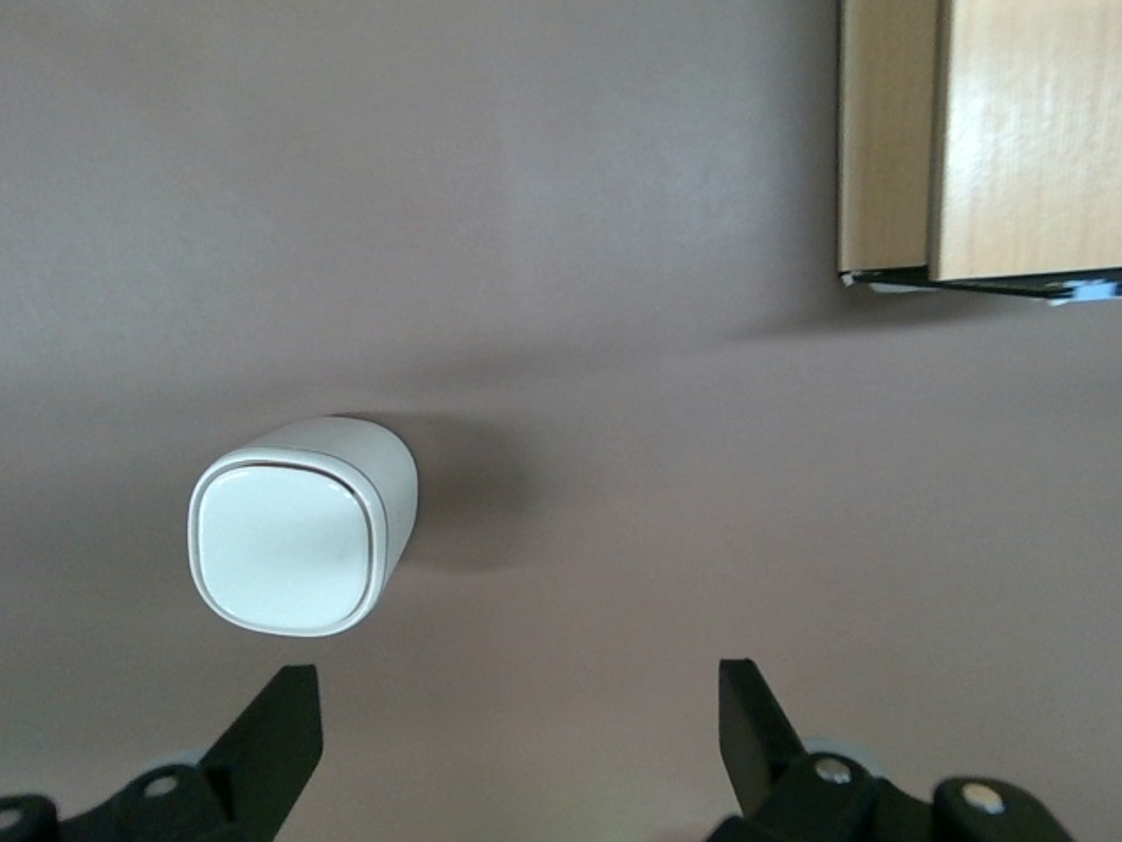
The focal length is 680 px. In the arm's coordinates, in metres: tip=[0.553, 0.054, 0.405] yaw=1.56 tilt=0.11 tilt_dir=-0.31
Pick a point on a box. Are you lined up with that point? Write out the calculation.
Box: pixel (980, 141)
Spot straight below the gripper: (575, 371)
Gap right in the image ≈ 0.225 m
Gap up in the image ≈ 0.147 m
Image right, in the arm's axes = (cos(yaw), sin(yaw)) = (cos(1.56), sin(1.56)) = (0.011, 1.000)
Image up, in the arm's axes = (-sin(yaw), cos(yaw)) = (-1.000, 0.011)
Move = gap right × image right + gap up × image up = 0.225 × (0.011, 1.000) + 0.147 × (-1.000, 0.011) = (-0.145, 0.227) m
Goal = tip + move = (0.553, 0.054) + (-0.145, 0.227) = (0.408, 0.281) m
Length of the move = √((-0.145)² + 0.227²) = 0.269 m
Lined up (within 0.02 m)? 0.269 ≥ 0.02, so no
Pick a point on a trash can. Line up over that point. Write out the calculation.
Trash can: pixel (304, 525)
Spot straight below the gripper: (575, 371)
Gap right in the image ≈ -0.173 m
Gap up in the image ≈ -0.076 m
Image right, in the arm's axes = (cos(yaw), sin(yaw)) = (cos(1.56), sin(1.56)) = (0.011, 1.000)
Image up, in the arm's axes = (-sin(yaw), cos(yaw)) = (-1.000, 0.011)
Move = gap right × image right + gap up × image up = -0.173 × (0.011, 1.000) + (-0.076) × (-1.000, 0.011) = (0.074, -0.174) m
Goal = tip + move = (0.553, 0.054) + (0.074, -0.174) = (0.627, -0.120) m
Length of the move = √(0.074² + (-0.174)²) = 0.189 m
Already lined up (within 0.02 m)? 0.189 ≥ 0.02, so no
